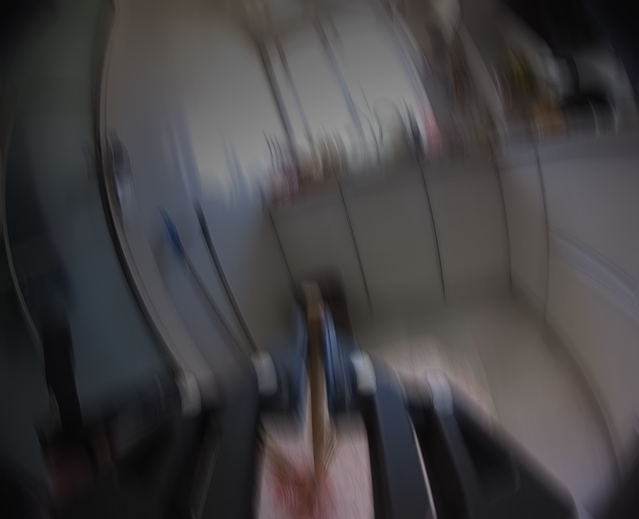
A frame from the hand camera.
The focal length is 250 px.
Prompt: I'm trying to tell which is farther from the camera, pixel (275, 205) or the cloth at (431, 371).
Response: Pixel (275, 205)

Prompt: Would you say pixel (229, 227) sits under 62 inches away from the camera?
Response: Yes

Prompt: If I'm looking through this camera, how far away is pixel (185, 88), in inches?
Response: Around 28.9 inches

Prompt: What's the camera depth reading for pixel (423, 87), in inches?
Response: Around 49.2 inches

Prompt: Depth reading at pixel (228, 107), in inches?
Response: Around 41.0 inches

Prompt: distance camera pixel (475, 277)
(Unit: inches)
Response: Around 43.2 inches

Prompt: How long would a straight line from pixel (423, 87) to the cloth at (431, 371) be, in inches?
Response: Around 67.5 inches

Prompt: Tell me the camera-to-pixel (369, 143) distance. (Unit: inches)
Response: Around 61.1 inches

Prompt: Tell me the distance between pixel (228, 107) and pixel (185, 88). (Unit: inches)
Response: Around 13.0 inches

